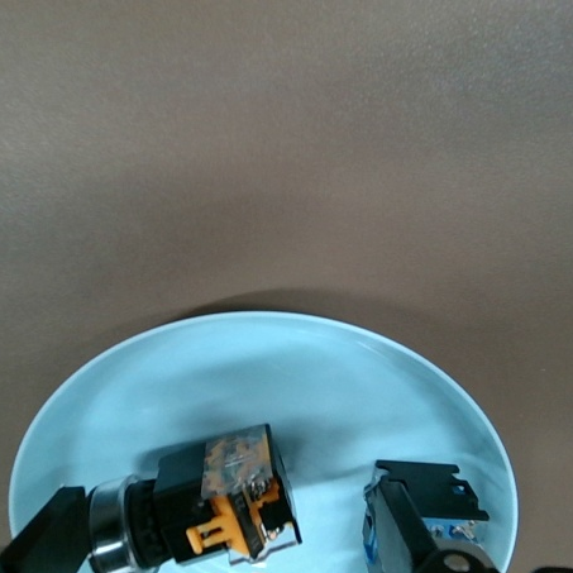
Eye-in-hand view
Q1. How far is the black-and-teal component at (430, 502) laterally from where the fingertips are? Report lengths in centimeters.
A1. right by 6.6 centimeters

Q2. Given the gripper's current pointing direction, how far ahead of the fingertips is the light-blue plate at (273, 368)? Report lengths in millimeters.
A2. ~11 millimeters

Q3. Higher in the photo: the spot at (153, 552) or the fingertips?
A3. the fingertips

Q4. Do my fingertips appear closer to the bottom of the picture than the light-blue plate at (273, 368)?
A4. yes

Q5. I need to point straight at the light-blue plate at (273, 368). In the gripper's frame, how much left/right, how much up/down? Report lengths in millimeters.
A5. right by 13 millimeters; up by 41 millimeters

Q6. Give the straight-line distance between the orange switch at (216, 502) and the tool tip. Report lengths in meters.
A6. ~0.012 meters

